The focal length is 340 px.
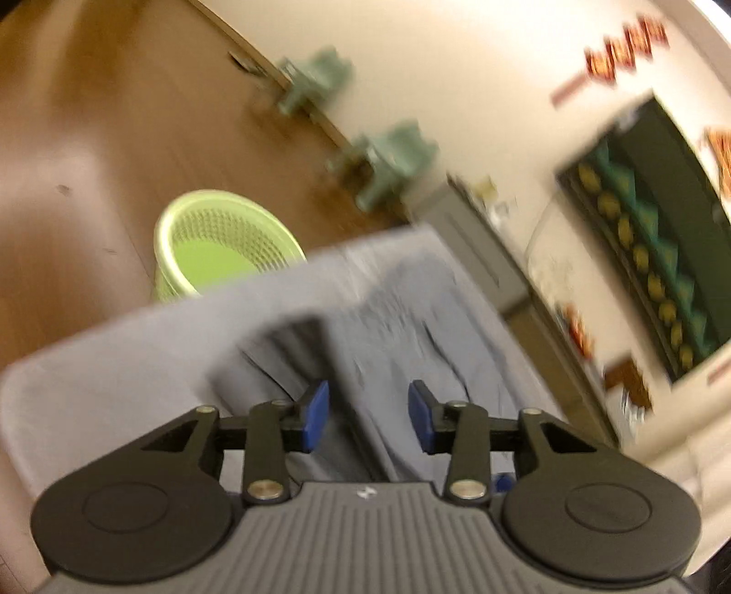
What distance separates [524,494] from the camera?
5.6cm

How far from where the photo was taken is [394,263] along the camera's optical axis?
0.450 metres

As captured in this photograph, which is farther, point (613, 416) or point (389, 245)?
point (613, 416)

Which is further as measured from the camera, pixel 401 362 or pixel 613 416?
pixel 613 416

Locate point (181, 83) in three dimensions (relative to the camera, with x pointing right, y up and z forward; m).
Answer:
(-0.958, 1.168, 1.256)

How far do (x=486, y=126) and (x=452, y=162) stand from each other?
0.291m

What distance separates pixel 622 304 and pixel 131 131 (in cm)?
246.0

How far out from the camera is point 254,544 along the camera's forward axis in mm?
46

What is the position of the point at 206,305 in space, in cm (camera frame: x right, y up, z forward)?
(-10.9, 0.4, 21.3)

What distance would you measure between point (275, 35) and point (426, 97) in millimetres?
1405

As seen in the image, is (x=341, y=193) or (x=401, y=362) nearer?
(x=401, y=362)

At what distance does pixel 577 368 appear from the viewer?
140.9 centimetres

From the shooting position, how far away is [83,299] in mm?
562

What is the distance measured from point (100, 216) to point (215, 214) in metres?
0.467

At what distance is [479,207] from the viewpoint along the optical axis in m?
1.475

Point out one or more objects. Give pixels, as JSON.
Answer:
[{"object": "red hanging wall ornament", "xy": [626, 44]}]

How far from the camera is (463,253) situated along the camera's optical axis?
1541 millimetres

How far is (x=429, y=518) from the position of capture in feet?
0.178
